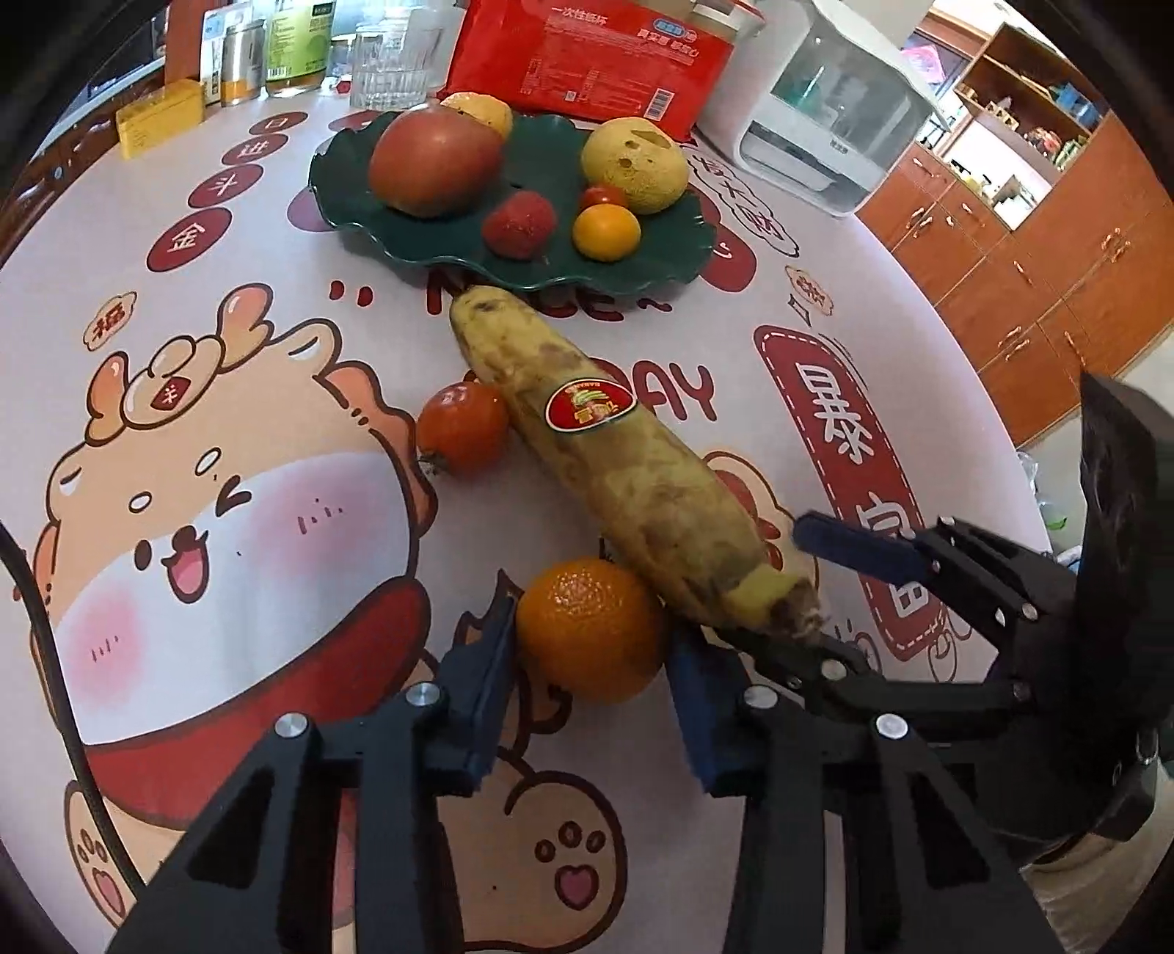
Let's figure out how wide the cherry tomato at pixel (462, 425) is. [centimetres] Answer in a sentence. It's about 2.8 cm across.
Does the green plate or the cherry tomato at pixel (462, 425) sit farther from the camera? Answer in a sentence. The green plate is the farther one.
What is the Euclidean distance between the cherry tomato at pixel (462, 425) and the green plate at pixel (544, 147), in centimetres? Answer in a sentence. It's about 26.2 cm.
